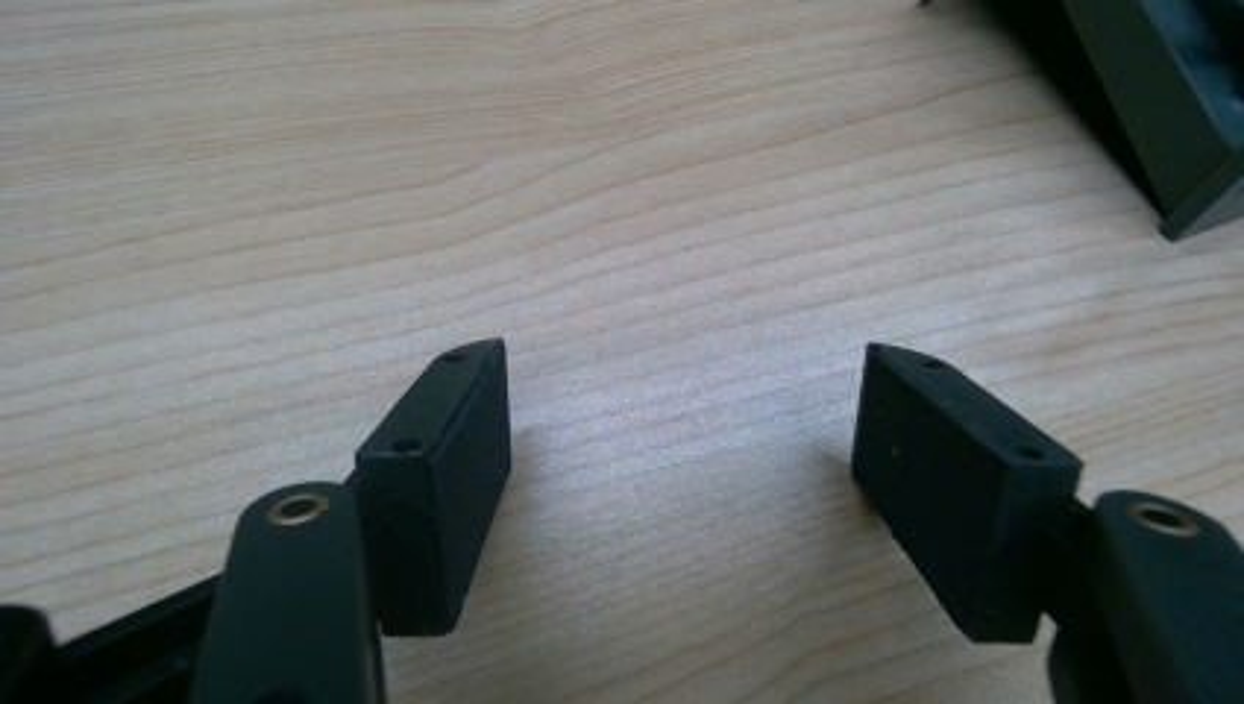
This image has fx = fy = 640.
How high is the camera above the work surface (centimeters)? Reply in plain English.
The camera is 10.9 centimeters above the work surface.
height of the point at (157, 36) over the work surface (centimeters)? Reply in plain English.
Relative to the work surface, the height of the point at (157, 36) is 0.0 centimeters.
